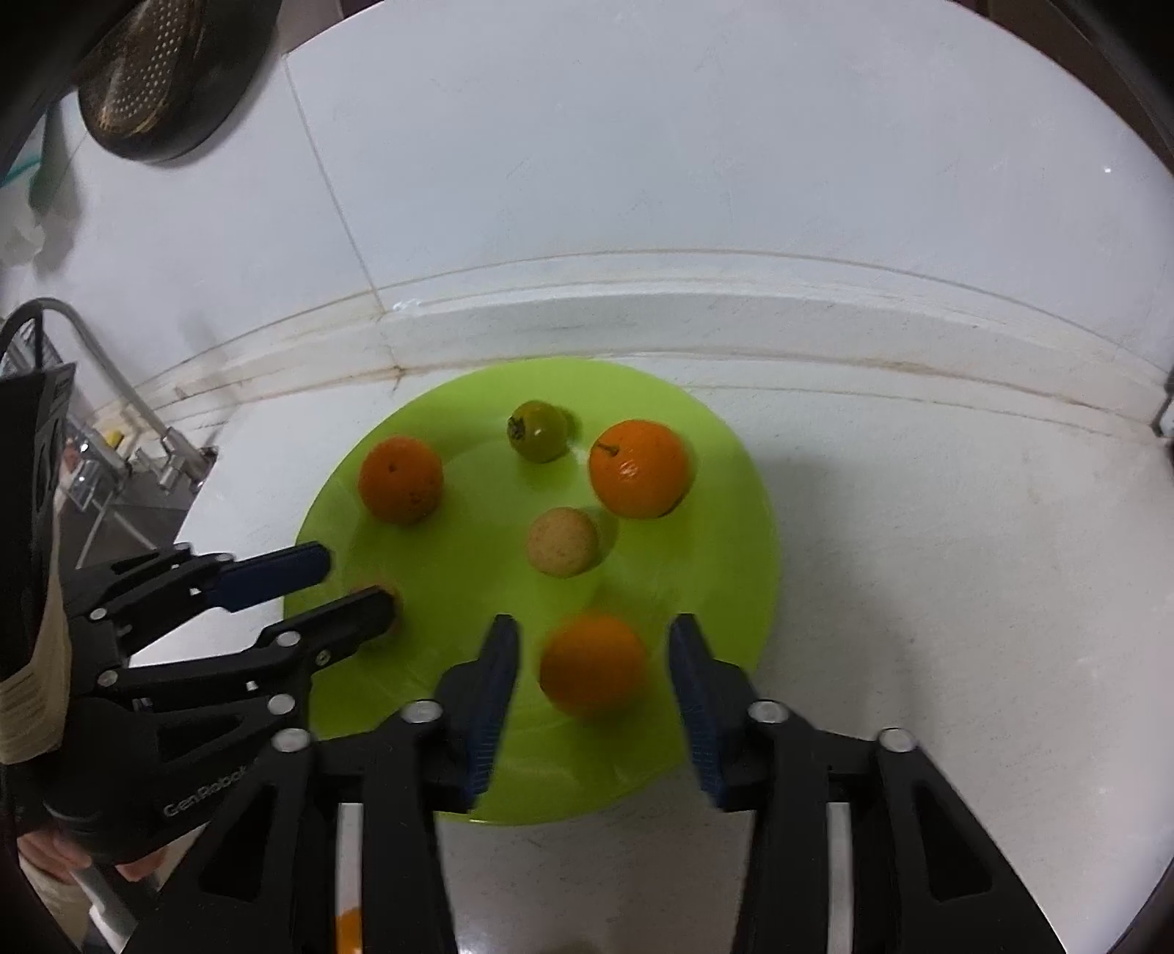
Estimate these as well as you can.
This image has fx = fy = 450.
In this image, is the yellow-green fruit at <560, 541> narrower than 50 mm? yes
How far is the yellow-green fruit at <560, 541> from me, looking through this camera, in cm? Approximately 16.7 cm.
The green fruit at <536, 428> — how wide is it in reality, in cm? I'd say 2.7 cm.
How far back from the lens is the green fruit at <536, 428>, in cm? It's roughly 19.8 cm from the lens.
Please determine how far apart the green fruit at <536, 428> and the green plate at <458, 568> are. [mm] It's about 70 mm.
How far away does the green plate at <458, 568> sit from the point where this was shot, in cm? 18.9 cm, roughly.
